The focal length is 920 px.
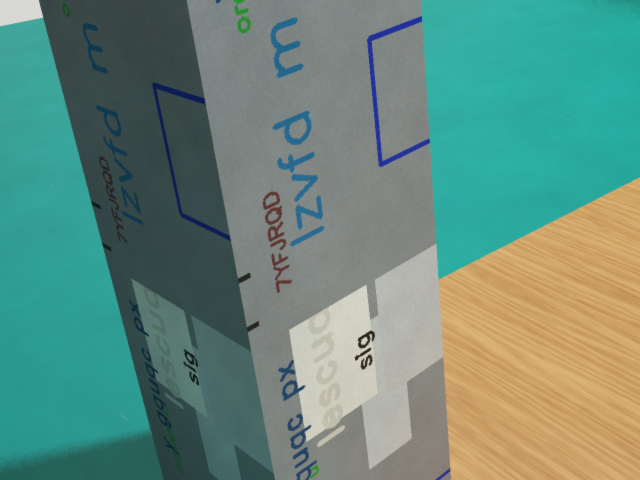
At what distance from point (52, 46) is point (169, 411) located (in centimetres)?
11.9

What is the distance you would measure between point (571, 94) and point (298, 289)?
0.434 meters

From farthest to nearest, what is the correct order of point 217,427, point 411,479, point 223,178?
point 411,479 → point 217,427 → point 223,178

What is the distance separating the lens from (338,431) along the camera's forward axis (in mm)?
265

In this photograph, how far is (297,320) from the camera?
24.0 centimetres

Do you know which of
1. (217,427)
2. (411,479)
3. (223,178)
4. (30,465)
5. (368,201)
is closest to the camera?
(223,178)

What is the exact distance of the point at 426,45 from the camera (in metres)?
0.751

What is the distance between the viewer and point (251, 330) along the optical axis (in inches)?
9.06

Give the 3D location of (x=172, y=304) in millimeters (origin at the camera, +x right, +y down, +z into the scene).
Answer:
(-41, 18, 258)

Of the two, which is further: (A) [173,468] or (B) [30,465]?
(B) [30,465]

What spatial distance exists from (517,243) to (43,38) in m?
0.631

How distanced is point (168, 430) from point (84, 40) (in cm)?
13.2

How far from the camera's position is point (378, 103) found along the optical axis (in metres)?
0.237

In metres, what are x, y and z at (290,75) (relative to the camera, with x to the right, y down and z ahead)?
(-0.007, -0.038, 0.214)

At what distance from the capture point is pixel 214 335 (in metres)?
0.245

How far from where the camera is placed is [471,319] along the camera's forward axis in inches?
15.66

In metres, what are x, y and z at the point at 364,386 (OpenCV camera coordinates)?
(0.013, 0.043, 0.267)

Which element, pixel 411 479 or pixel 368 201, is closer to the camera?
pixel 368 201

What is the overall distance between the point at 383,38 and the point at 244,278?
7.0 centimetres

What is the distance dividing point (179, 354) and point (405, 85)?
10.1 cm

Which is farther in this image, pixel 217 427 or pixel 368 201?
pixel 217 427

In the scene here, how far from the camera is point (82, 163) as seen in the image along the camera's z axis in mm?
266

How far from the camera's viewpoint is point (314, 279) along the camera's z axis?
0.240 m
